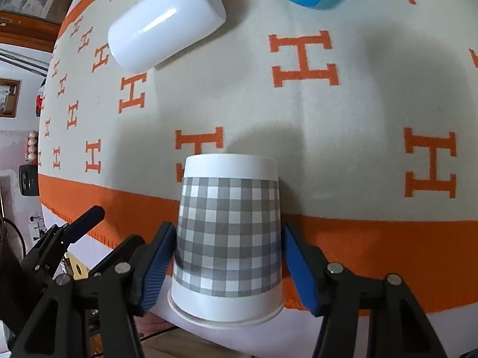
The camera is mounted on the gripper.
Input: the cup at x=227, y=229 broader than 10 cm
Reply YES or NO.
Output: NO
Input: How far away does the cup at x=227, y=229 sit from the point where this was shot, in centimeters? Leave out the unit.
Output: 10
